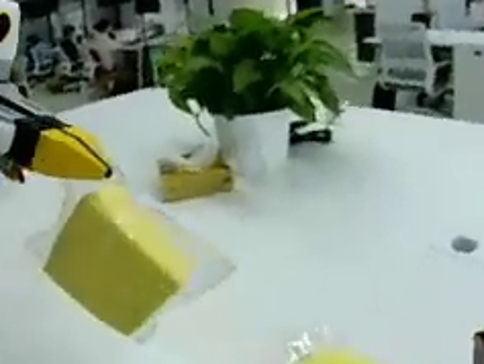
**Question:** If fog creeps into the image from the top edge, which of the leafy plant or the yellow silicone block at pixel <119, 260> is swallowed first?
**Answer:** The leafy plant

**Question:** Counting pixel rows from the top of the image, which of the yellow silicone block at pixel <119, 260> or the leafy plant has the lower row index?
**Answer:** The leafy plant

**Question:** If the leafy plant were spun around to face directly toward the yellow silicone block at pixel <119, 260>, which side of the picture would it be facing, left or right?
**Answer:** Left

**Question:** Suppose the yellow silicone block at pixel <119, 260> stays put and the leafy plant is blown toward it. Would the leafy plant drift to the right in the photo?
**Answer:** No

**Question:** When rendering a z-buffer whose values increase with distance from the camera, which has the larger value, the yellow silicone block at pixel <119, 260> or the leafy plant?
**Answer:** The leafy plant

